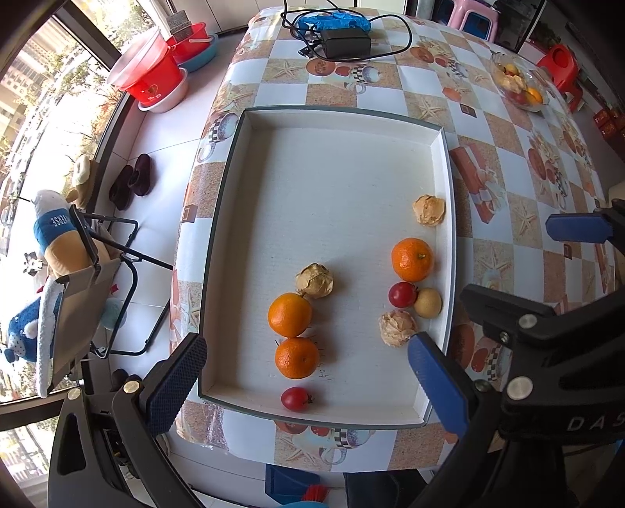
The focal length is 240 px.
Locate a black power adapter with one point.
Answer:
(346, 42)

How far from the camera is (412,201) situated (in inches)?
8.33

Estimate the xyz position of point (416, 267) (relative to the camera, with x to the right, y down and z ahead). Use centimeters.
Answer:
(8.7, 0.1, 17.7)

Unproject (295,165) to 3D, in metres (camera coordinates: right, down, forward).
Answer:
(-0.011, -0.102, 0.225)

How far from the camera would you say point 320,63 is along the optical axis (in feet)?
0.817

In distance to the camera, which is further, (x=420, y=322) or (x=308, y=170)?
(x=308, y=170)

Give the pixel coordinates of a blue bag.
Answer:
(335, 19)

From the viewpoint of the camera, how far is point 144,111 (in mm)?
952

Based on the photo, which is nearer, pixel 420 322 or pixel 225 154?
pixel 420 322

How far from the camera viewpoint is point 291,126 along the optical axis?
0.228 metres

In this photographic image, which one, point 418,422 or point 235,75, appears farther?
point 235,75

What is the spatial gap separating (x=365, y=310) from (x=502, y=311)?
0.451ft

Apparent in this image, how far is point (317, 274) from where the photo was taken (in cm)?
18.6

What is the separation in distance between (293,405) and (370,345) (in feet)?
0.281

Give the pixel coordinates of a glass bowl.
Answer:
[522, 84]

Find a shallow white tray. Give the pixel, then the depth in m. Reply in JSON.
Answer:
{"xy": [335, 113], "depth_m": 0.203}

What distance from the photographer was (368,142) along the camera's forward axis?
0.728ft

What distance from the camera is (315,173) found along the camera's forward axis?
0.222 m

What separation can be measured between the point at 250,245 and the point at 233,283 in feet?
0.129

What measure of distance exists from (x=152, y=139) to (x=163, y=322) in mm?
921

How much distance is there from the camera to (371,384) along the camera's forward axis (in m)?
0.196
